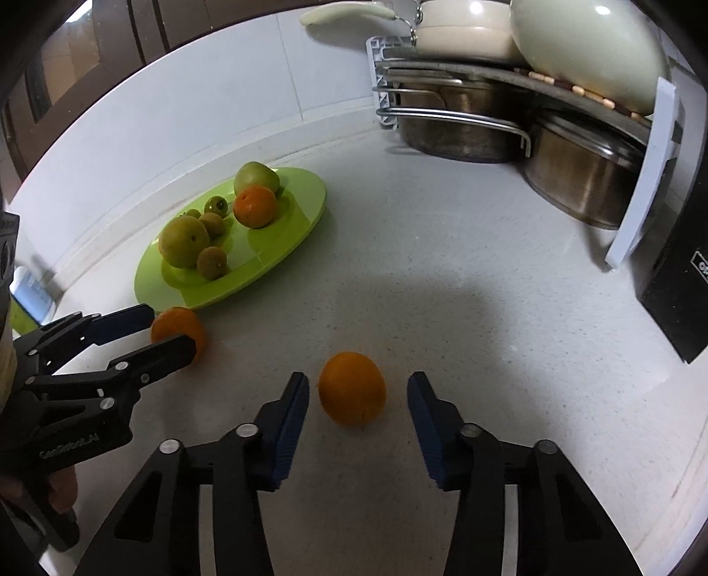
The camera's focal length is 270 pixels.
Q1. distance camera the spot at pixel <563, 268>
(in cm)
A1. 16.7

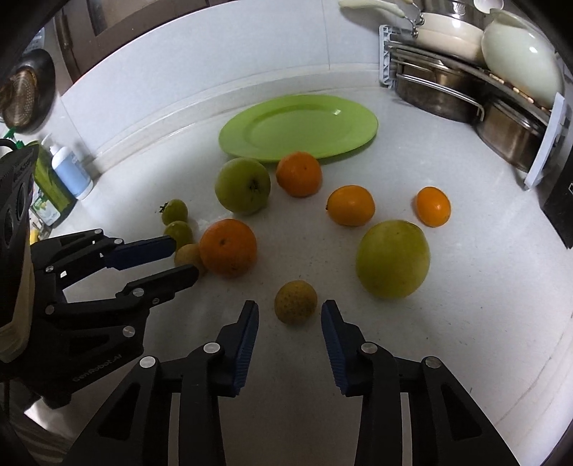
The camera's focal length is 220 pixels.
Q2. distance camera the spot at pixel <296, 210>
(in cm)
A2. 19.4

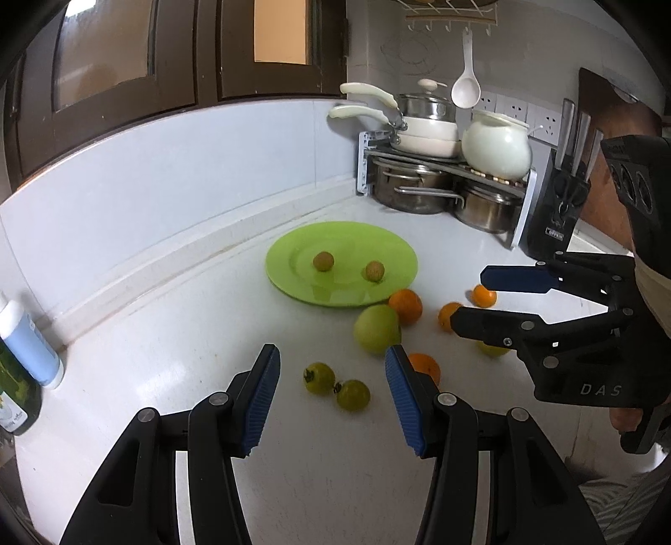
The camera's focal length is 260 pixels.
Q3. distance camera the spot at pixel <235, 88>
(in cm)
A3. 35.3

